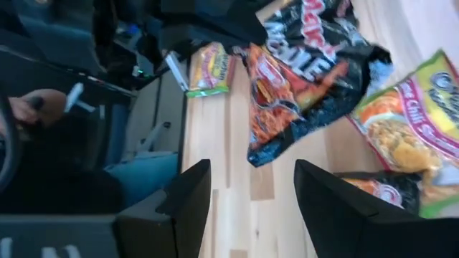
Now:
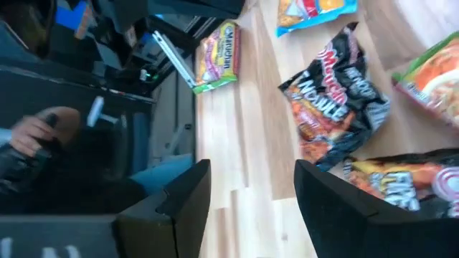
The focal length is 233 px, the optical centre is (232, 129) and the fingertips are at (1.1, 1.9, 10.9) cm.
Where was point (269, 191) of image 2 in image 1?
[248, 193]
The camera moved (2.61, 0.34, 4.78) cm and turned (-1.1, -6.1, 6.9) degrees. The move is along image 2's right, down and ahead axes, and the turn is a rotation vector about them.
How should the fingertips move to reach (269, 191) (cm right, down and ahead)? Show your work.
Match in image 1: (248, 193)
Lens distortion: small
Without the rotation = (248, 193) rotated by (1.1, 6.1, -6.9) degrees = (280, 185)
Parallax in x = 280 - 269 = 11 px
Pixels from centre = 280 - 232 = 48 px
Depth = (focal length * move right - pixels from centre * move ahead) / parallax = (233 * 2.61 - 48 * 4.78) / 11 = (608.13 - 229.44) / 11 = 378.69 / 11 = 34.4 cm
Right of the camera = (x - centre x) * depth / focal length = (269 - 232) * 34.4 / 233 = 5.5 cm
Down from the camera = (y - centre y) * depth / focal length = (191 - 129) * 34.4 / 233 = 9.2 cm
Offset = (right, down, depth) - fingertips = (5.5, 9.2, 34.4) - (1.1, 1.9, 10.9) = (4.4, 7.3, 23.5) cm
Is that point where the fingertips would close? no
